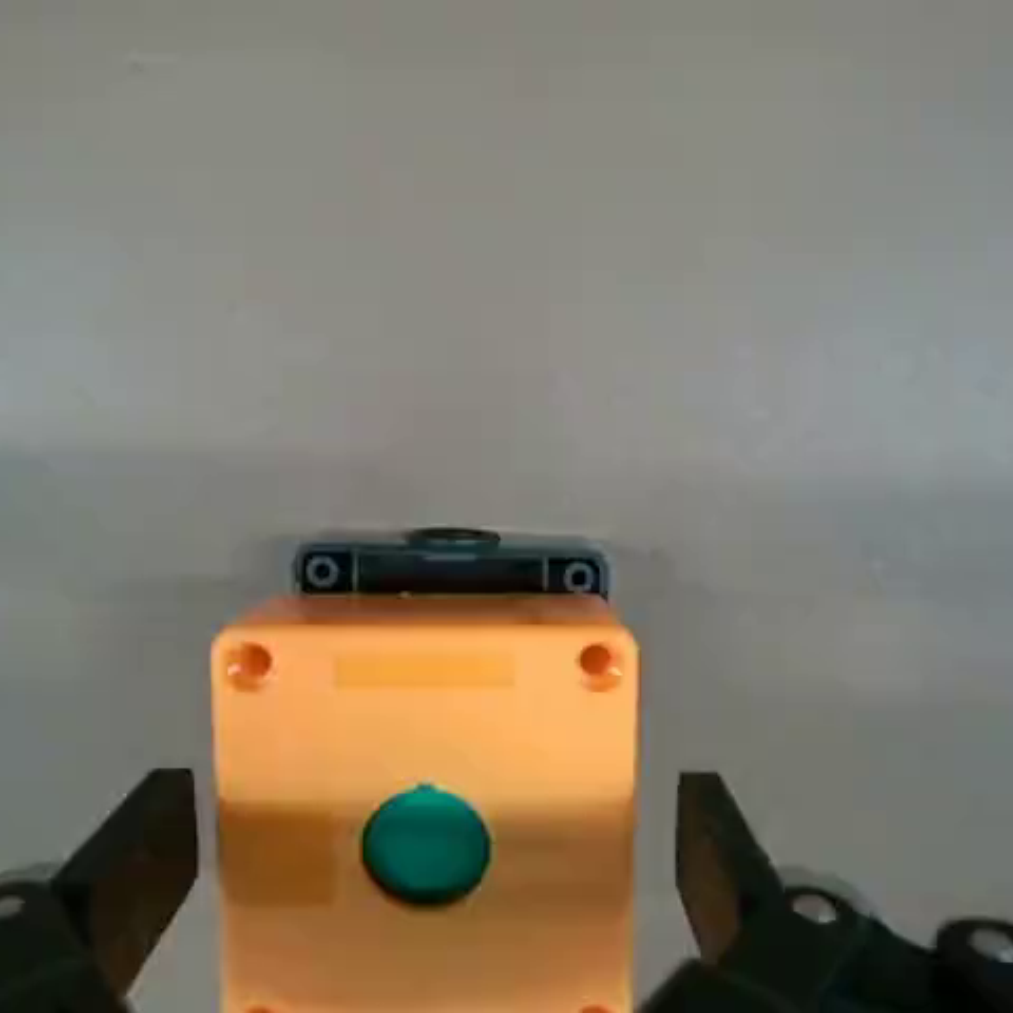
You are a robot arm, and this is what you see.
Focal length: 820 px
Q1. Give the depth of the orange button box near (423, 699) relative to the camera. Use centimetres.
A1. 13.1 cm.

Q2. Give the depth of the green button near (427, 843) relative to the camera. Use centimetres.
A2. 13.2 cm.

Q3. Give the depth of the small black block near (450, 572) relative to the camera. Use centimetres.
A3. 18.0 cm.

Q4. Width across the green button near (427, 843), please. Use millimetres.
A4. 21 mm wide.

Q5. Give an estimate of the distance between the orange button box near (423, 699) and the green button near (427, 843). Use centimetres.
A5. Around 2.3 cm.

